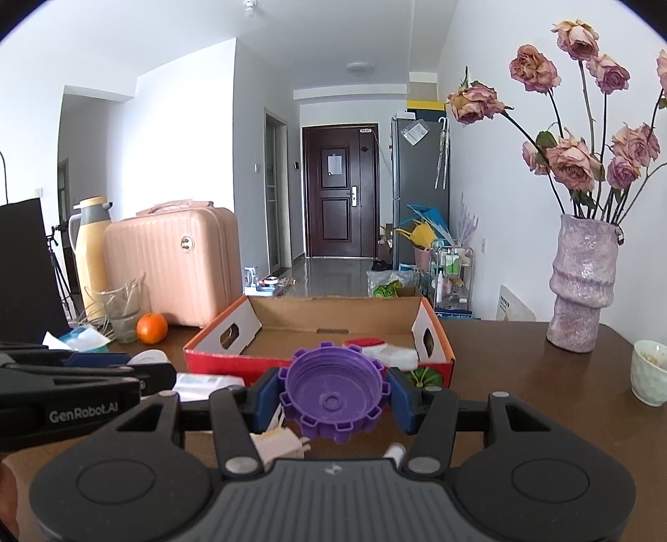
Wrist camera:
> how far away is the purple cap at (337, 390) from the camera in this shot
0.136 metres
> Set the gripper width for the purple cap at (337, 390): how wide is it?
0.044 metres
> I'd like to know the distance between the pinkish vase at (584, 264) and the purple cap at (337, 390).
0.493 metres
